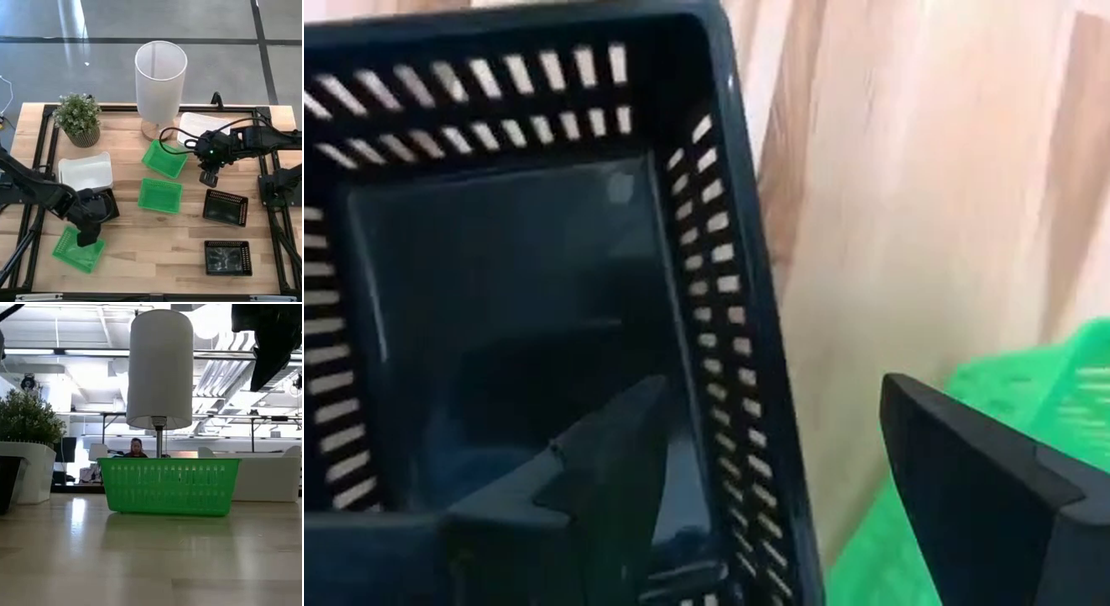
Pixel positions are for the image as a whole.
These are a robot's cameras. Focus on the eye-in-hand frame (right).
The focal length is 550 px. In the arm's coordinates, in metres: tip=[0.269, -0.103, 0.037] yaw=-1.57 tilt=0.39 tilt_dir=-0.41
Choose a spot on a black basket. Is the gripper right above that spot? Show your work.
Black basket: pixel (495, 286)
Spot straight below the gripper: (783, 402)
Gap right in the picture ≈ -0.069 m
Gap up in the picture ≈ 0.025 m
Picture right, in the arm's axes = (cos(yaw), sin(yaw)) = (cos(-1.57), sin(-1.57)) = (0.001, -1.000)
Picture up, in the arm's axes = (-sin(yaw), cos(yaw)) = (1.000, 0.001)
Move = gap right * picture right + gap up * picture up = -0.069 * (0.001, -1.000) + 0.025 * (1.000, 0.001) = (0.025, 0.069) m
Goal = tip + move = (0.269, -0.103) + (0.025, 0.069) = (0.294, -0.034) m
Distance to move = sqrt(0.025^2 + 0.069^2) = 0.073 m
Lined up (within 0.02 m)? 0.073 >= 0.02, so no
